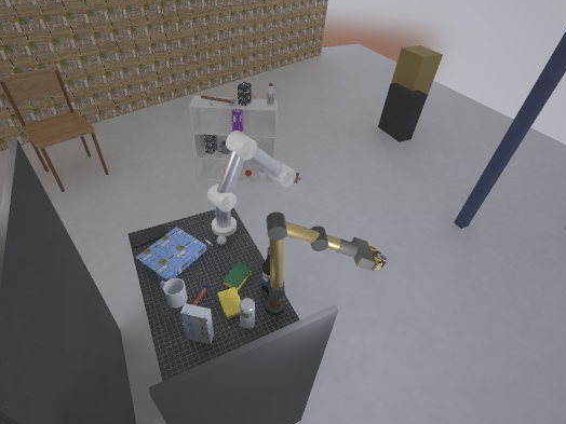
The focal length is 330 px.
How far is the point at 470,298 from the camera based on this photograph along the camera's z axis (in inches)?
89.54

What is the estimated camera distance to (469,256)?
2.560 m

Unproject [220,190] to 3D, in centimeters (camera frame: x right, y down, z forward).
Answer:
(-26.5, -9.0, 138.9)

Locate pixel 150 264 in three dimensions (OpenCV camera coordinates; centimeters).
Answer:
(-54.2, 21.7, 133.5)

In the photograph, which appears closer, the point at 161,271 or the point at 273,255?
the point at 273,255

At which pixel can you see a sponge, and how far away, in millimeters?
(230, 302), 1244 millimeters

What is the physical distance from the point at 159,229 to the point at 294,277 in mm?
1082

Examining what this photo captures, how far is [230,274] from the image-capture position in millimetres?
1337

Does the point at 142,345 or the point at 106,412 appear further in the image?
the point at 142,345

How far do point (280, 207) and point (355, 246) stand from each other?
5.763 feet

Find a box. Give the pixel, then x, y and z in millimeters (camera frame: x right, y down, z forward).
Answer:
[198, 323], at (-275, 359, 1058)

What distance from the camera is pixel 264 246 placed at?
2.486m

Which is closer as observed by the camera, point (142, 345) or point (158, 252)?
point (158, 252)

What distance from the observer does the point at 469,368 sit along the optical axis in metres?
1.917

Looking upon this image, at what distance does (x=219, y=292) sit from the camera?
127.1cm

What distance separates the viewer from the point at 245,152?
4.318 ft

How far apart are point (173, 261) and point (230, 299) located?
11.88 inches

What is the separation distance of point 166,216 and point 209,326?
1.752 m

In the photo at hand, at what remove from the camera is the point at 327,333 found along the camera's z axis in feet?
3.421

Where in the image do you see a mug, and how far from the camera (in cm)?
[173, 289], 127.3 cm
